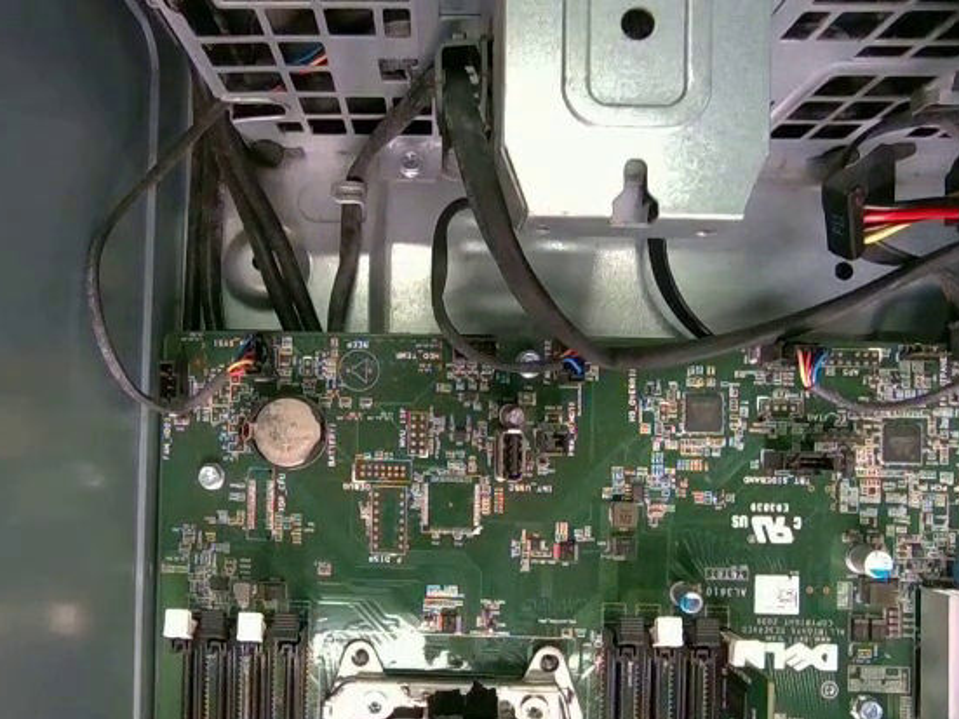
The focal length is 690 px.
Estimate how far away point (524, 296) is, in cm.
14.9
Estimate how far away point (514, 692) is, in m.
0.198
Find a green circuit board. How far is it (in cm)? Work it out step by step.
Location: (474, 514)
Opposite edges: (158, 581), (919, 587)
Size in pixels = sqrt((919 - 158)^2 + (587 - 581)^2) = 761 px
Actual size ≈ 22.5 cm
Distance from the camera = focal length * actual size / size in pixels = 690 * 22.5 / 761 = 20.4 cm
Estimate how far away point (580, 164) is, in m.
0.124
